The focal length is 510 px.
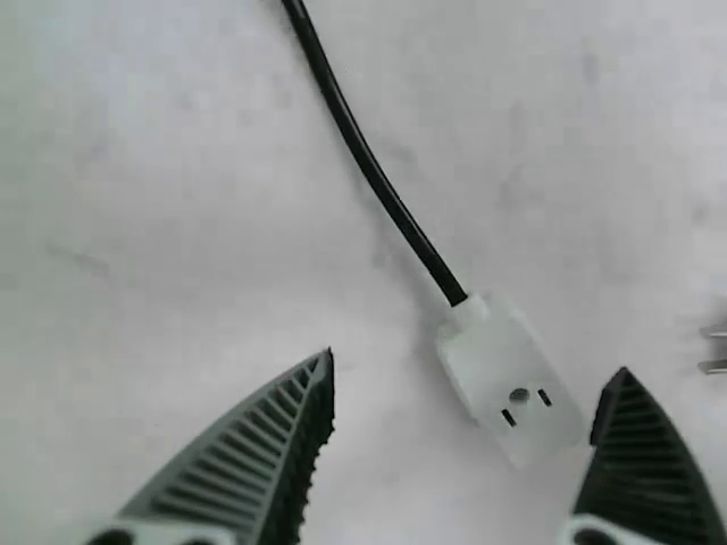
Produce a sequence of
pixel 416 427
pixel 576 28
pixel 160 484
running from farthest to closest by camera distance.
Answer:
pixel 416 427
pixel 576 28
pixel 160 484

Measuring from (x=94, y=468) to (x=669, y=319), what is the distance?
198 mm

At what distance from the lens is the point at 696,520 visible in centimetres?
7.6

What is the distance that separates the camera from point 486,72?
14.8cm

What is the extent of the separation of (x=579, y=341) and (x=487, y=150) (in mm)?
68

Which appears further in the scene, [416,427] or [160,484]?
[416,427]

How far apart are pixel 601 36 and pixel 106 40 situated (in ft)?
0.461

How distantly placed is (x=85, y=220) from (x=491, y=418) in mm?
139

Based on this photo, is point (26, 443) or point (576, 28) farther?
point (26, 443)

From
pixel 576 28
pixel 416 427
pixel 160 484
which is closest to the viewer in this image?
pixel 160 484

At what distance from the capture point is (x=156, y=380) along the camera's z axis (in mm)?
170

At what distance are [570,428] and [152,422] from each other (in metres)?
0.137

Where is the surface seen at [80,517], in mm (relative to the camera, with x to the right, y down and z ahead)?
(-101, 87, 183)

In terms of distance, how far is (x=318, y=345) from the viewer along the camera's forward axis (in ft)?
0.546

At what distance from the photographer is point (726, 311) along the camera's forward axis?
16.3 cm

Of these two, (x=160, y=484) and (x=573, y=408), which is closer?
(x=160, y=484)

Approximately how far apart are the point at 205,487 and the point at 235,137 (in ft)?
0.334

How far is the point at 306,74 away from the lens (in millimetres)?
148

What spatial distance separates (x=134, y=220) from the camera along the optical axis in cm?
15.7

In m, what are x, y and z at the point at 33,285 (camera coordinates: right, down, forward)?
(-0.104, 0.004, 0.162)

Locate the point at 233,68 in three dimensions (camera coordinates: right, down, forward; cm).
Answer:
(-3.7, -5.8, 14.8)

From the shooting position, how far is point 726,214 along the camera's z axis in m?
0.156

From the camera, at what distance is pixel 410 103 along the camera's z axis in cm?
15.0
